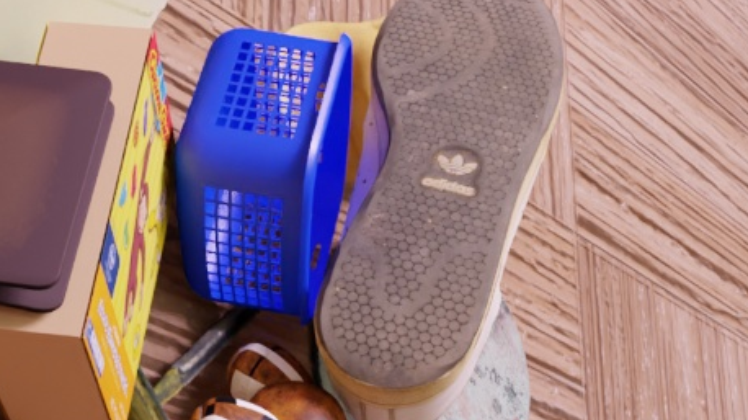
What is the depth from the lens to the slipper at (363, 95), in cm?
78.5
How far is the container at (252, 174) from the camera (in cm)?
62.9
